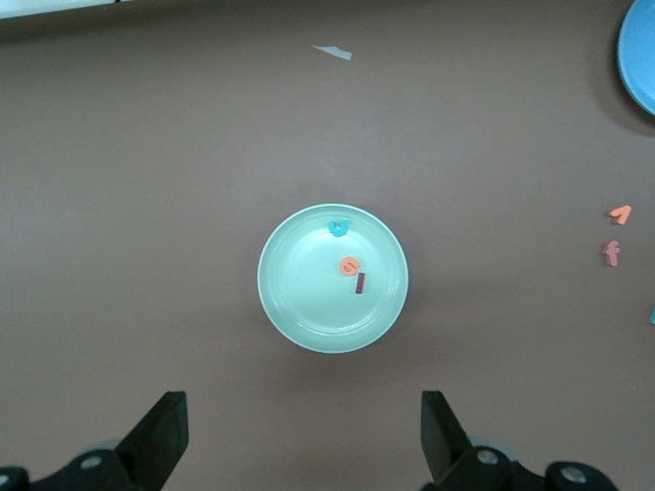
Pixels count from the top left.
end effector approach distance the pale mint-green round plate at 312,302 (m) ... 0.374
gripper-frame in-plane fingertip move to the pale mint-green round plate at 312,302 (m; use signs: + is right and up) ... [-0.015, -0.042]
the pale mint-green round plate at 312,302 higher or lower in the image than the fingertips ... higher
